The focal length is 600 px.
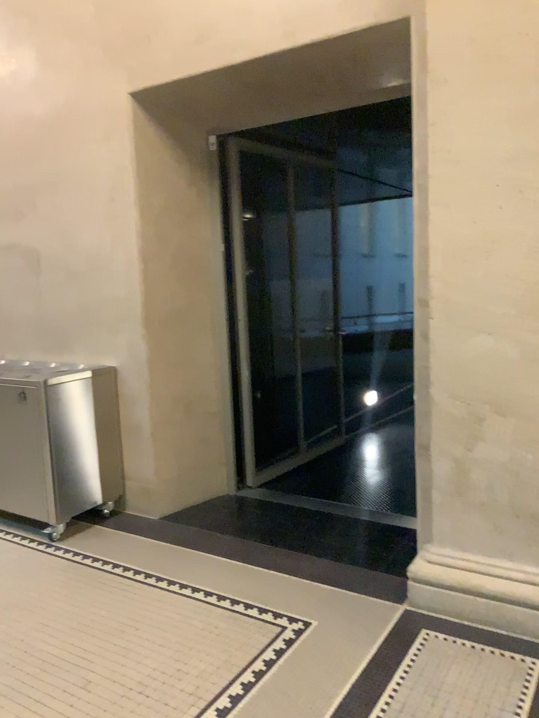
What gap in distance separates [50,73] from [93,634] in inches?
137

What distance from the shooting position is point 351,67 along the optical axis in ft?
10.2

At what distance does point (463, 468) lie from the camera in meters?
2.65

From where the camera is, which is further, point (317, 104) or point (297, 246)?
point (297, 246)

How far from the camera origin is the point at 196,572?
3.18 metres

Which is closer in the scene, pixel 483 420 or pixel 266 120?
pixel 483 420

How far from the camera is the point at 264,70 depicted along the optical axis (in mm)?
3234

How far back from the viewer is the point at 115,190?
3.81 m

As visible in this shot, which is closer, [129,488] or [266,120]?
[266,120]

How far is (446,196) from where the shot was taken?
2.56 m

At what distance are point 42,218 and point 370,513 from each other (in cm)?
303

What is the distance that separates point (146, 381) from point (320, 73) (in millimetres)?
2105

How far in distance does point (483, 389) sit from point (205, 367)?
2079 millimetres

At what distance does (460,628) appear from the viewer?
257cm

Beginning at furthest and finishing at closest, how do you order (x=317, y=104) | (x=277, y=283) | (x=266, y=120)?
(x=277, y=283), (x=266, y=120), (x=317, y=104)

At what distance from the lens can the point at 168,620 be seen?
2721 millimetres

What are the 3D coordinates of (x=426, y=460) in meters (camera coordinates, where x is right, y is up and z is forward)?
(0.74, -0.51, 2.79)

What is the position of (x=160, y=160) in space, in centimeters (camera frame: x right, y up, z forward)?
(-68, 120, 376)

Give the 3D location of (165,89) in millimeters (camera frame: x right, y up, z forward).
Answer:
(-604, 1539, 3516)

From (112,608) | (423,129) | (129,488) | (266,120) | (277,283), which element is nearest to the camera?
(423,129)

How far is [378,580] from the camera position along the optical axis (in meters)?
3.00

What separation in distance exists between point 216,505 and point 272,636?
5.31 feet

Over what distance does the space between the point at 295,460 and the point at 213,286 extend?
1.63 m
